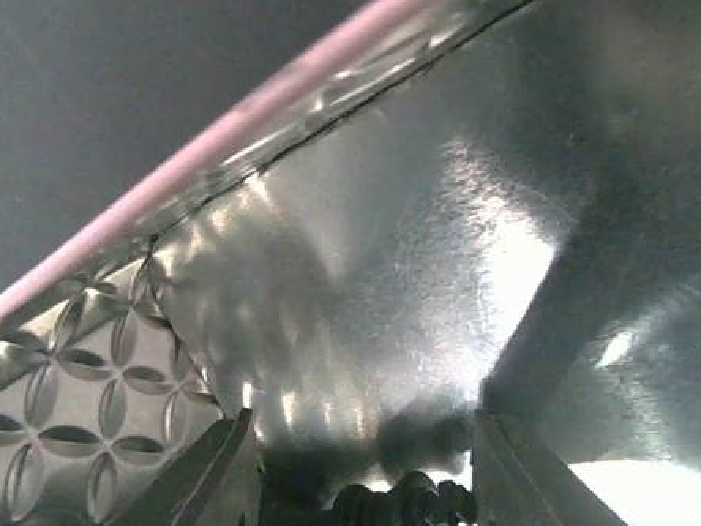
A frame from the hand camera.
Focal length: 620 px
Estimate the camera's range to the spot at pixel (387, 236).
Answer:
91 millimetres
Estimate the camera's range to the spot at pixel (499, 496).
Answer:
81 millimetres
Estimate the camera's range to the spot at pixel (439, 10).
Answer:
74 millimetres
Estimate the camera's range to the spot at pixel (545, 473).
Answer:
71 millimetres
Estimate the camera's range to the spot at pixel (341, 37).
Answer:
80 millimetres
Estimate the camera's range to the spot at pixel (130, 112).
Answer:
108 millimetres
